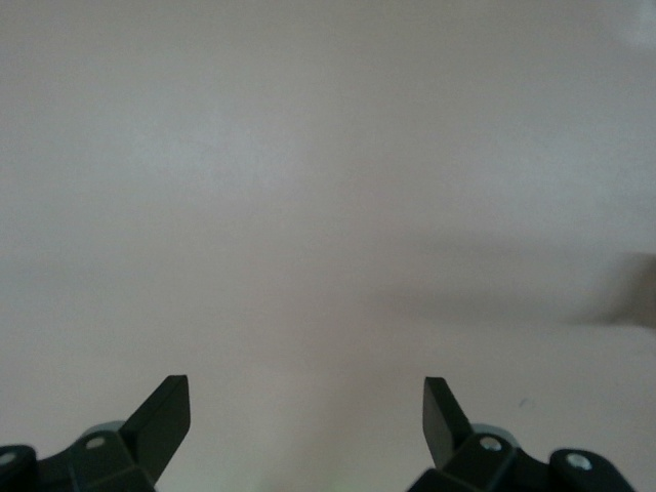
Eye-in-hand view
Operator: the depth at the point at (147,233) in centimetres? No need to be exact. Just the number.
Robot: 63
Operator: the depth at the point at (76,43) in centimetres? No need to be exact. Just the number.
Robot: 59
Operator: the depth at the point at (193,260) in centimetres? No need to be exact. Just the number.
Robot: 64
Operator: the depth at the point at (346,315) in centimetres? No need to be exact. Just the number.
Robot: 65
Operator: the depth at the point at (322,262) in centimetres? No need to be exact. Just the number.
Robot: 63
